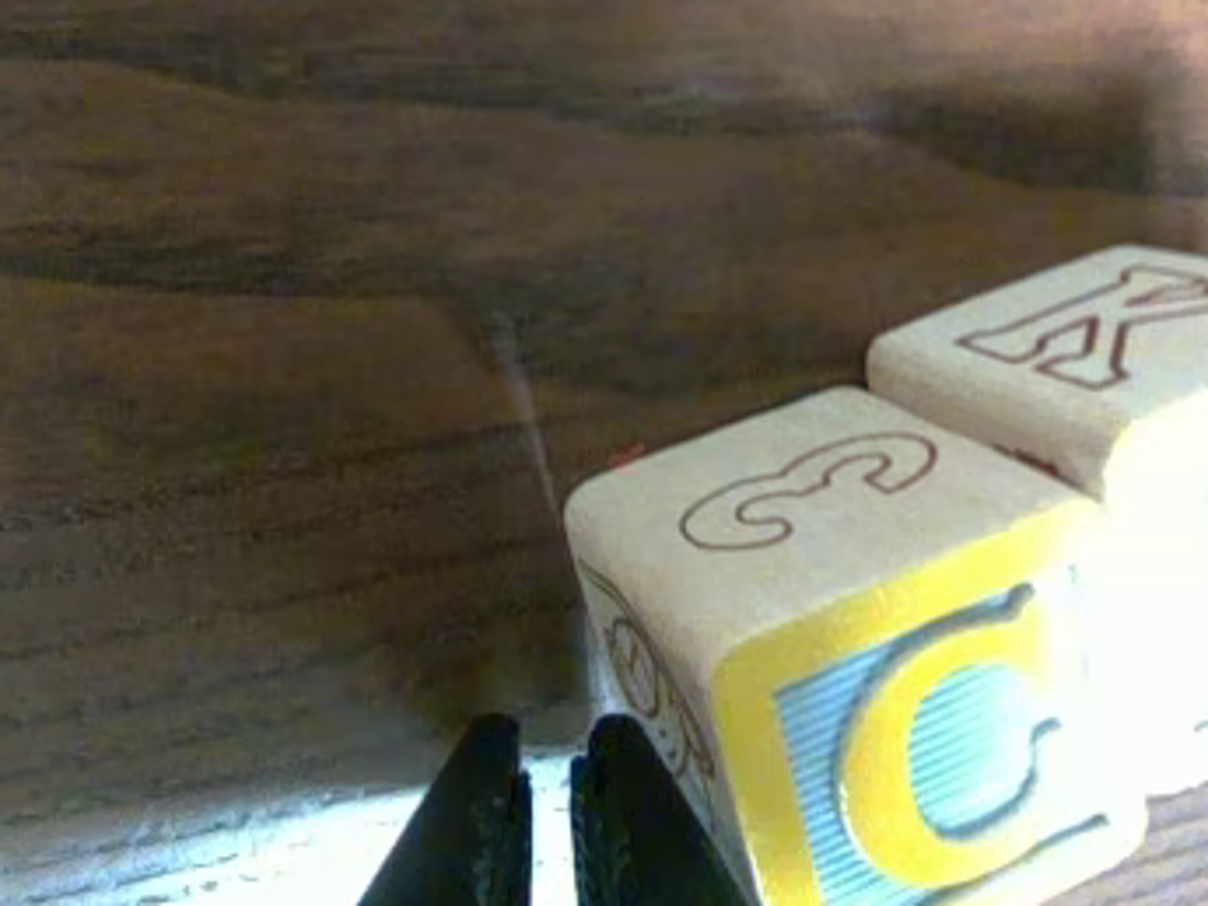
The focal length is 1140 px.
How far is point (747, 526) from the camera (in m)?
0.081
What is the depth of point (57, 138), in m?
0.079
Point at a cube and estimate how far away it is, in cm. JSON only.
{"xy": [824, 554], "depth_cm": 7.6}
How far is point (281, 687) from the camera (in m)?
0.093
